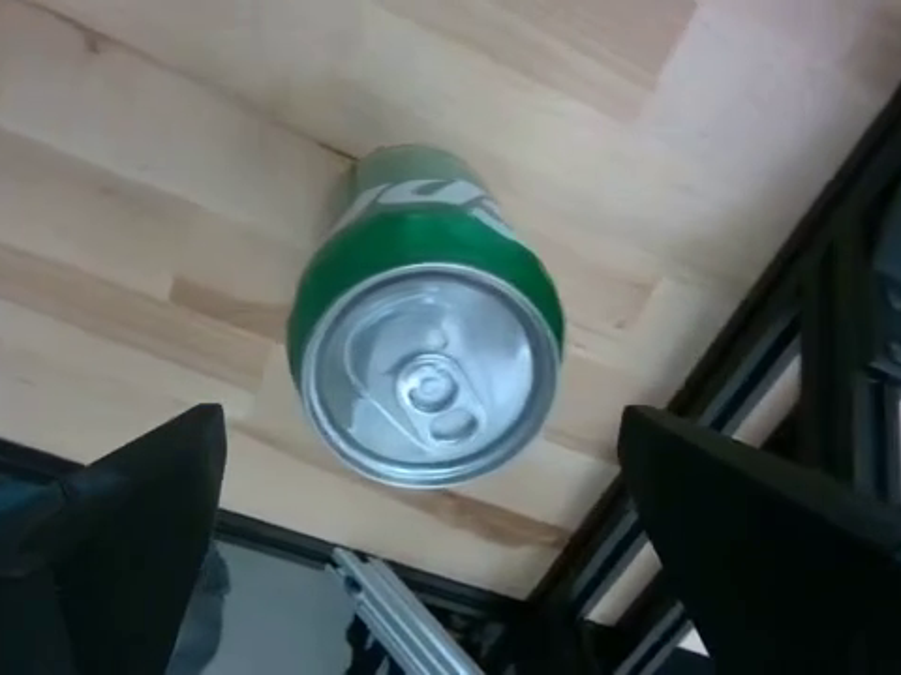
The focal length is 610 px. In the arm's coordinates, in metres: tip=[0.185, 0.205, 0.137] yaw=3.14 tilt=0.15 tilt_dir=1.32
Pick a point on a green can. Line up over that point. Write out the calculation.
Green can: pixel (428, 375)
Where the gripper would land: (436, 373)
Error right in the image ≈ -0.001 m
Error up in the image ≈ -0.001 m
Image right, in the arm's axes = (cos(yaw), sin(yaw)) = (cos(3.14), sin(3.14)) = (-1.000, 0.002)
Image up, in the arm's axes = (-sin(yaw), cos(yaw)) = (-0.002, -1.000)
Move = error right · image right + error up · image up = -0.001 · (-1.000, 0.002) + (-0.001) · (-0.002, -1.000) = (0.001, 0.001) m
Goal = tip + move = (0.185, 0.205) + (0.001, 0.001) = (0.186, 0.206) m
Distance to move = √(0.001² + 0.001²) = 0.001 m
Lined up before moving (within 0.02 m)? 0.001 < 0.02, so yes
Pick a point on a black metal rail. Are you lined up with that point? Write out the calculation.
Black metal rail: pixel (855, 321)
Where the gripper would land: (436, 373)
Error right in the image ≈ 0.143 m
Error up in the image ≈ -0.025 m, after correcting for the viewing angle (in raw pixels, the point is above the landing spot)
Image right, in the arm's axes = (cos(yaw), sin(yaw)) = (cos(3.14), sin(3.14)) = (-1.000, 0.002)
Image up, in the arm's axes = (-sin(yaw), cos(yaw)) = (-0.002, -1.000)
Move = error right · image right + error up · image up = 0.143 · (-1.000, 0.002) + (-0.025) · (-0.002, -1.000) = (-0.143, 0.025) m
Goal = tip + move = (0.185, 0.205) + (-0.143, 0.025) = (0.042, 0.230) m
Distance to move = √((-0.143)² + 0.025²) = 0.145 m
Lined up (within 0.02 m)? 0.145 ≥ 0.02, so no
